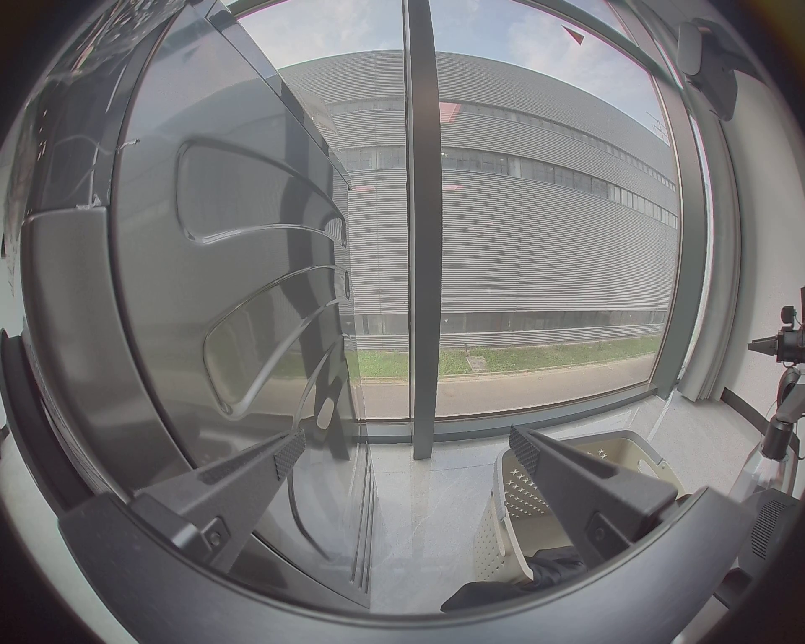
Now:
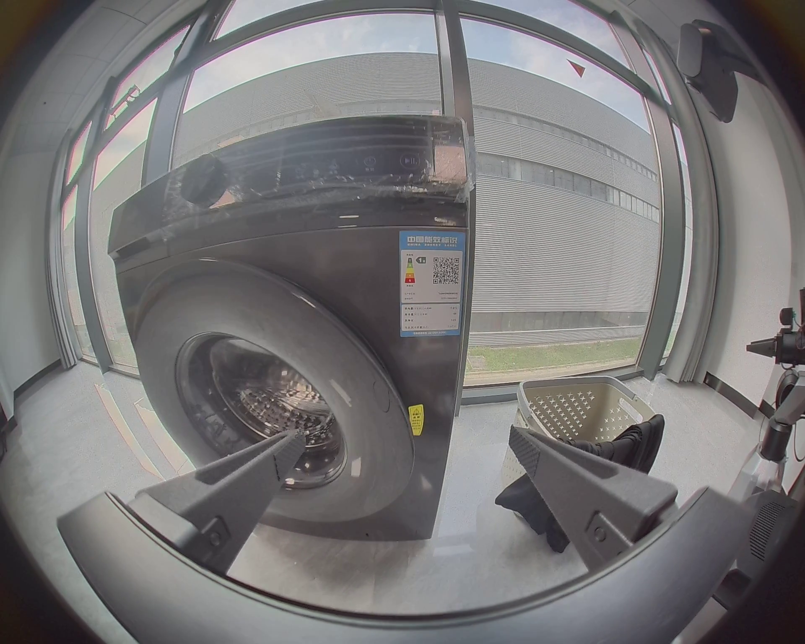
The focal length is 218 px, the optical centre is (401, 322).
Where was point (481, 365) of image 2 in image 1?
[462, 395]
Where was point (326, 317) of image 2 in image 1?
out of view
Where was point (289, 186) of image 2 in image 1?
out of view
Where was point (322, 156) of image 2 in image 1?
out of view
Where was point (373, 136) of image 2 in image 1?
out of view
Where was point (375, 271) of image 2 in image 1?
out of view
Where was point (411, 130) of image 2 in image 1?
out of view
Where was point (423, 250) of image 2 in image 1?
out of view
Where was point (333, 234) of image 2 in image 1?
out of view
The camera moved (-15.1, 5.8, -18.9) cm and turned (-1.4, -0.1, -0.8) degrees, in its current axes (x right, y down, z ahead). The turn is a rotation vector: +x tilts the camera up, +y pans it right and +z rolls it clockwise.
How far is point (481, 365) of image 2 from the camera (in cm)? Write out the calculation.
Match in image 1: (462, 395)
Lens distortion: small
Without the rotation = (462, 395) rotated by (1.4, 0.1, 0.8) degrees = (461, 390)
Parallax in y = 390 − 365 = 25 px
Pixels from centre = 390 − 322 = 68 px
Depth = (focal length × move down − pixels from centre × move ahead) / parallax = (218 × 5.8 − 68 × (-18.9)) / 25 = (1264.4 − (-1285.2)) / 25 = 2549.6 / 25 = 102.0 cm
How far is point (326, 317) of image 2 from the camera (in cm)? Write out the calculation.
Match in image 1: out of view, so can't triangulate
Depth ≈ 18.0 cm
